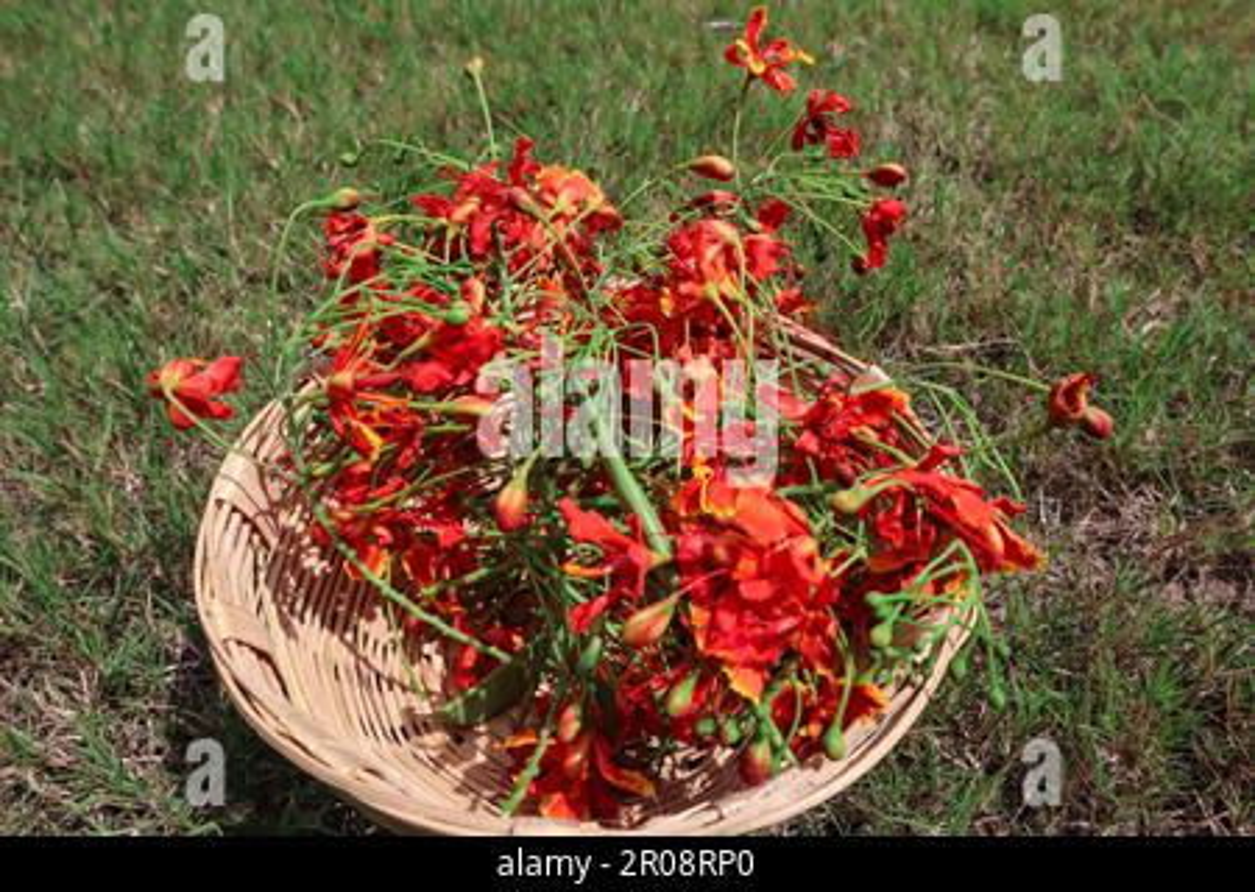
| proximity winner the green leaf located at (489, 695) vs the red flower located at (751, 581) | red flower |
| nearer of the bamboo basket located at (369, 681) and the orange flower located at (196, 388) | orange flower |
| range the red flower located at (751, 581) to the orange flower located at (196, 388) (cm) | 24.9 |
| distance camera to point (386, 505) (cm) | 79.0 |
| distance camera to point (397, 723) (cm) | 85.8 |
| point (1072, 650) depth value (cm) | 95.9 |
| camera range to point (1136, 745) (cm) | 91.2 |
